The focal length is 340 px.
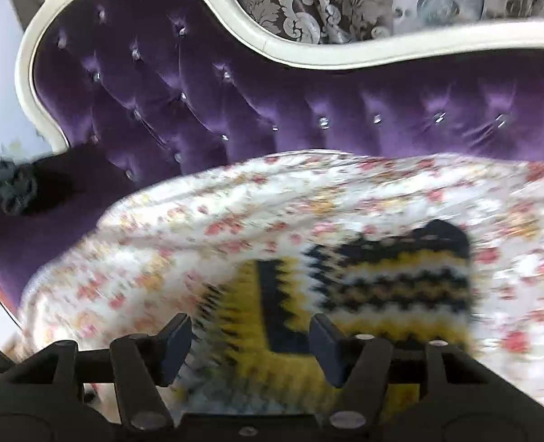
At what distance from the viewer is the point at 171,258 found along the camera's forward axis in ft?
1.261

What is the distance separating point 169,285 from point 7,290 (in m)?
0.363

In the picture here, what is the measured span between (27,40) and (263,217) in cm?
61.7

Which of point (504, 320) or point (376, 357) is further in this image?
point (504, 320)

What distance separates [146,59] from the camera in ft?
1.761

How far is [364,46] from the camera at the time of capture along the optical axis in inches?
17.75

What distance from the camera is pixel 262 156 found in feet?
1.935

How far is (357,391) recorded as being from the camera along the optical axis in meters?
0.065

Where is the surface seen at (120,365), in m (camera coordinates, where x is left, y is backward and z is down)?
(0.037, -0.072, 0.035)

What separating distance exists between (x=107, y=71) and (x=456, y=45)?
58.9 centimetres

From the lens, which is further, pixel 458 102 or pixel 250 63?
pixel 250 63

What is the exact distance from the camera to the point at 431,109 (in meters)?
0.418

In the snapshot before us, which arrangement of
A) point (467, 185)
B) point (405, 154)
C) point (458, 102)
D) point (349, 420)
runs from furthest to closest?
point (405, 154), point (458, 102), point (467, 185), point (349, 420)

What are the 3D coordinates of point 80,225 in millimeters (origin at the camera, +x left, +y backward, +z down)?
(347, -546, 4)

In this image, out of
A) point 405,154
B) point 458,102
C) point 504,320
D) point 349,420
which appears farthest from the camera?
point 405,154

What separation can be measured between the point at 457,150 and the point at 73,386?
49.1 centimetres

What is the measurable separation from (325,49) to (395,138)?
176 millimetres

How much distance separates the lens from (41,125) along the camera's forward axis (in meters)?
0.555

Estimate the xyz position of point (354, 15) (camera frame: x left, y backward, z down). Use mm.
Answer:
(-134, -454, -326)

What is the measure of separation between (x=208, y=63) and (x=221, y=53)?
30 mm

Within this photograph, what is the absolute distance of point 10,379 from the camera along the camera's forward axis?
0.183 feet

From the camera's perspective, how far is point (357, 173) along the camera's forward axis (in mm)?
443

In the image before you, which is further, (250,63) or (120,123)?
(120,123)
